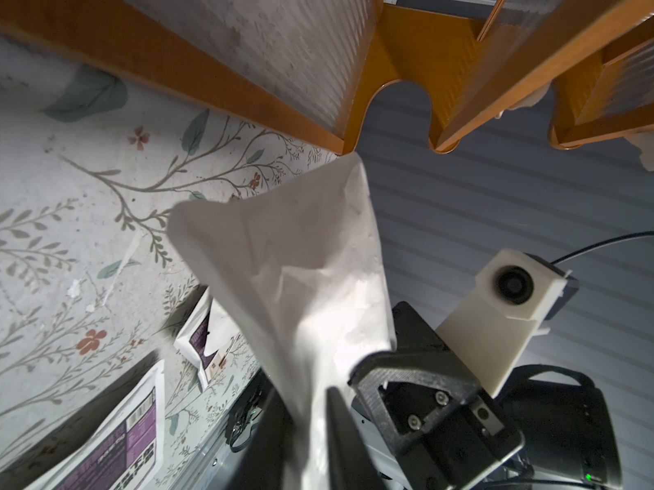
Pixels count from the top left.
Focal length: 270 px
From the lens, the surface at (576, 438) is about 20 cm away.
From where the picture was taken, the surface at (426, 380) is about 15 cm away.
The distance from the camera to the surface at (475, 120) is 19 cm.
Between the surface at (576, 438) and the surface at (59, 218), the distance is 32 cm.
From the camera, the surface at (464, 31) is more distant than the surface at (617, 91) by 5 cm.
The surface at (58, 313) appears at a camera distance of 11 cm.
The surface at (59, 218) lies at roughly 10 cm from the camera.
